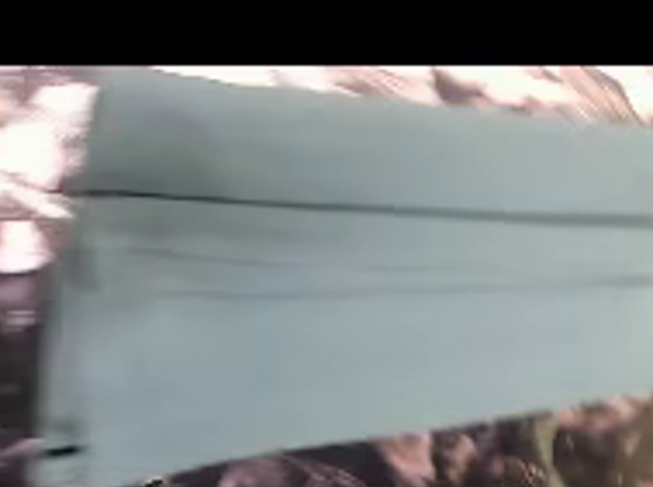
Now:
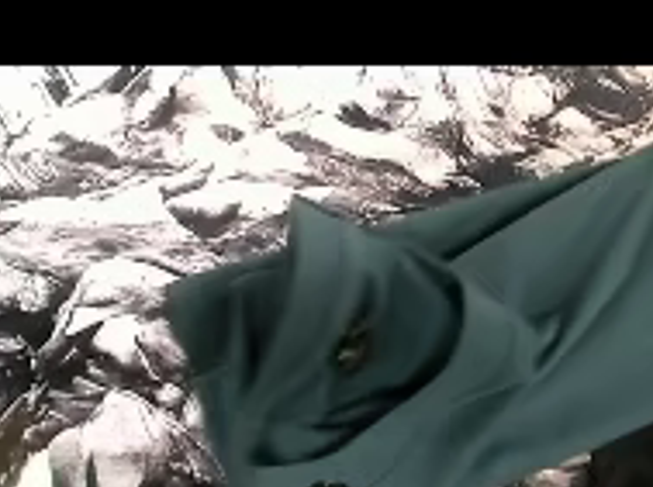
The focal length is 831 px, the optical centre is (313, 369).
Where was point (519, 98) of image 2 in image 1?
out of view
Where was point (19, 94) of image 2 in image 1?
out of view
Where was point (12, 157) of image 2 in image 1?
out of view
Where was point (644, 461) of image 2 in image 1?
out of view
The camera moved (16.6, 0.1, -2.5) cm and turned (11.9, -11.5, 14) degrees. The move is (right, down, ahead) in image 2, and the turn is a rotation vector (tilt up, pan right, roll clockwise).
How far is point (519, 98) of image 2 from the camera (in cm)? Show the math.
Match in image 1: out of view, so can't triangulate
Depth by eye ≈ 47.3 cm
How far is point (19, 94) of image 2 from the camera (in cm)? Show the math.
Match in image 1: out of view, so can't triangulate
Depth by eye ≈ 38.1 cm
